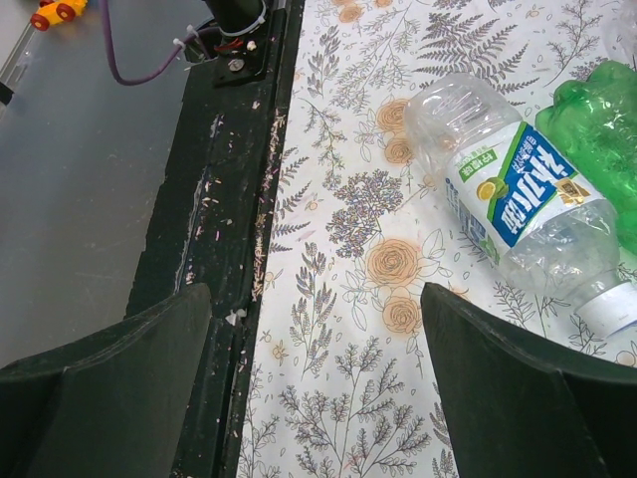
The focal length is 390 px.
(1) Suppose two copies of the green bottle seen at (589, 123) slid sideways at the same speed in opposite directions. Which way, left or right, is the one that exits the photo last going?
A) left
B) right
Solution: A) left
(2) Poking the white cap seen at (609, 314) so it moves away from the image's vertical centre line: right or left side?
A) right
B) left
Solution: B) left
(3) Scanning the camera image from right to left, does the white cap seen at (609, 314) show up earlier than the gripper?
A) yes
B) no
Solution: A) yes
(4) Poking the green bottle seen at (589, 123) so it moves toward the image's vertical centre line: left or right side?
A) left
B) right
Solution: B) right
